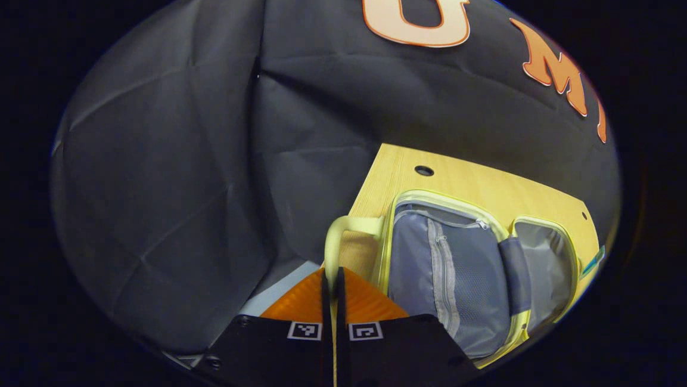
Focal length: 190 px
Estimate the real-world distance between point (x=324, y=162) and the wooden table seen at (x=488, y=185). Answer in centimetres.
54.3 centimeters
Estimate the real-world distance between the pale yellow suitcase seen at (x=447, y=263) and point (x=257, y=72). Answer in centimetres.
68.0 centimeters
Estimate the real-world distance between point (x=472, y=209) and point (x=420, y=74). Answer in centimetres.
39.9 centimeters
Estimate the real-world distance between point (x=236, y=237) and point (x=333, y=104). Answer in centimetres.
59.8 centimeters
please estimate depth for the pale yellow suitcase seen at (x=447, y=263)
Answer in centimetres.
20.6 centimeters
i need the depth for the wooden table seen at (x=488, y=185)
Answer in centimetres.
44.1 centimeters
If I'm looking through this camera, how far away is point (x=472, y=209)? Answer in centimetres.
26.4 centimeters
